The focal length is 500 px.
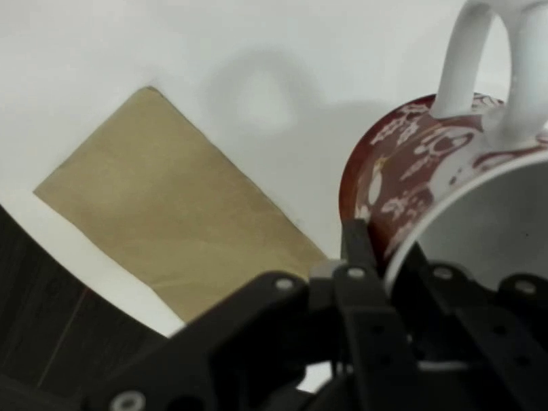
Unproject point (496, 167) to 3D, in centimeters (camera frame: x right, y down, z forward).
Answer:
(6.0, -1.0, 13.3)

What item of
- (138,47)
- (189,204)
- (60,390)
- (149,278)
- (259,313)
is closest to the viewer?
(259,313)

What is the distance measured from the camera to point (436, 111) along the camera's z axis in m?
0.182

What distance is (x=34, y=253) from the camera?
4.071 feet

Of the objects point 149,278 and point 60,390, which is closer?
point 149,278

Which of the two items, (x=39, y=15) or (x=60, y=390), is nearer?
(x=39, y=15)

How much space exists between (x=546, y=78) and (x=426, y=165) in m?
0.045

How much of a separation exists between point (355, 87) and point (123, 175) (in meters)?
0.133

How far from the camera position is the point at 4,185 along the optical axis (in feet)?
0.914

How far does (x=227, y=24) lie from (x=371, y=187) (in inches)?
4.31

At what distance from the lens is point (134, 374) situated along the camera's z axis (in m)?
0.091

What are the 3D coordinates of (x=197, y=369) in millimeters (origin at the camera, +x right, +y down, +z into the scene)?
(-14, 30, 92)

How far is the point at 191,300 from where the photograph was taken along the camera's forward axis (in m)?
0.316

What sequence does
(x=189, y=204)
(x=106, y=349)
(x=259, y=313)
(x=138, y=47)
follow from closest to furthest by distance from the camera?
1. (x=259, y=313)
2. (x=138, y=47)
3. (x=189, y=204)
4. (x=106, y=349)

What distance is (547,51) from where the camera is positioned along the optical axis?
4.55 inches

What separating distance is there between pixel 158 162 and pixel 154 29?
0.070 meters

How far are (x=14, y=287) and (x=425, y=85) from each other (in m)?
1.334

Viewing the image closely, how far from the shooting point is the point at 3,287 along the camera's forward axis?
1.312 m

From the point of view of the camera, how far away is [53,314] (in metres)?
1.349

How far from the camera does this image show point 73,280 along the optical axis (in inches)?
50.17

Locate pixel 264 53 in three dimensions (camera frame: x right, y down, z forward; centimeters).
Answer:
(-0.4, -7.3, 23.7)

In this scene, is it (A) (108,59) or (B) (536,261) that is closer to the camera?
(B) (536,261)

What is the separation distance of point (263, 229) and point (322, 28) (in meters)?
0.118
